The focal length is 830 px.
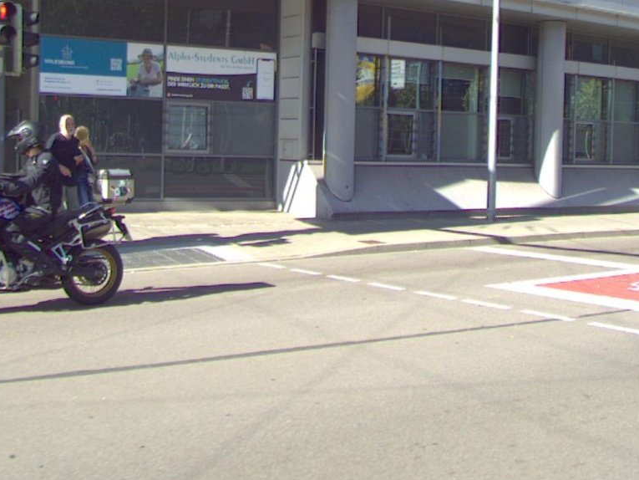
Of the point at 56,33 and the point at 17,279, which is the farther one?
the point at 56,33

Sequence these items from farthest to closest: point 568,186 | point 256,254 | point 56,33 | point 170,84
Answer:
point 568,186 → point 170,84 → point 56,33 → point 256,254

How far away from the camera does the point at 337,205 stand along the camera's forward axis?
1576 centimetres

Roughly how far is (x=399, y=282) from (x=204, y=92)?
7.83m

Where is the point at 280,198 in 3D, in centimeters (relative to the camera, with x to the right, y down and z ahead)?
(-82, -82, 1699)

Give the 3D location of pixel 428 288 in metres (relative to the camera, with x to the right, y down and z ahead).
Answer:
(1.17, 0.50, 9.23)

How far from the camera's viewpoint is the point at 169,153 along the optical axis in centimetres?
1593

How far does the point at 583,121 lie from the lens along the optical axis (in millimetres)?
21264

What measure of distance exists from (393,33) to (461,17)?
1.99 metres

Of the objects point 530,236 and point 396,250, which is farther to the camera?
point 530,236

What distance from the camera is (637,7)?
19665 mm

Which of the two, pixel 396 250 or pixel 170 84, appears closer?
pixel 396 250

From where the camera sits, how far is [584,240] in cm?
1466

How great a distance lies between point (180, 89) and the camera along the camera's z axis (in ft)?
52.2

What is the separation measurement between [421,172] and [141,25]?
648 centimetres

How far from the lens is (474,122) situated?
19215mm

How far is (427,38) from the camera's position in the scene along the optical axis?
1772 cm

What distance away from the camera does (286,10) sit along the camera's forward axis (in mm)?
16475

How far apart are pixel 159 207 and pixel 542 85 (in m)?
9.33

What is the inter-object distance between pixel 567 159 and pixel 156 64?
10.5m

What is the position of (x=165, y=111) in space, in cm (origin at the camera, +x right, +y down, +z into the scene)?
(-299, -238, 1576)

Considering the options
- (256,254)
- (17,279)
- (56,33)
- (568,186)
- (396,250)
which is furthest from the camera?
(568,186)

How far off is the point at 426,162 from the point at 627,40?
7739 millimetres
